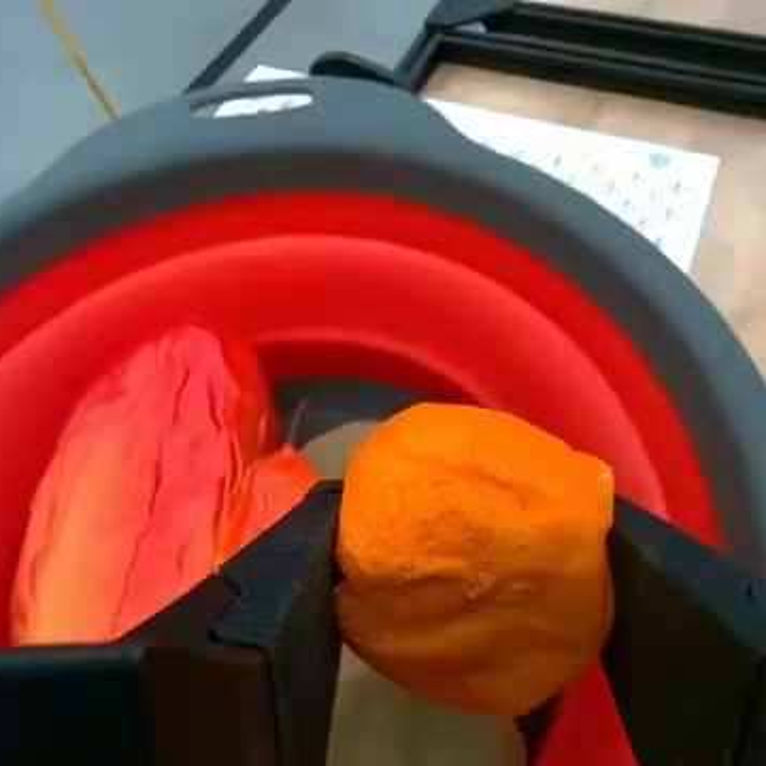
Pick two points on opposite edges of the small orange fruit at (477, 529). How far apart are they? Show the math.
True size: about 4.1 cm
Opposite edges: (470, 714), (482, 408)
Size in the image = sqrt((482 - 470)^2 + (714 - 408)^2) = 306 px
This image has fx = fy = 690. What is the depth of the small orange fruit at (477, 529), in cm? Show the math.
Depth = focal length * true size / size in the image = 690 * 4.1 / 306 = 9.2 cm
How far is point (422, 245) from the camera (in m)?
0.181
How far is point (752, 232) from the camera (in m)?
0.435
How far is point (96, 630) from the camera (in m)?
0.133
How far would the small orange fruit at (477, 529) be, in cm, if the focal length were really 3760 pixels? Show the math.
Depth = focal length * true size / size in the image = 3760 * 4.1 / 306 = 50.4 cm
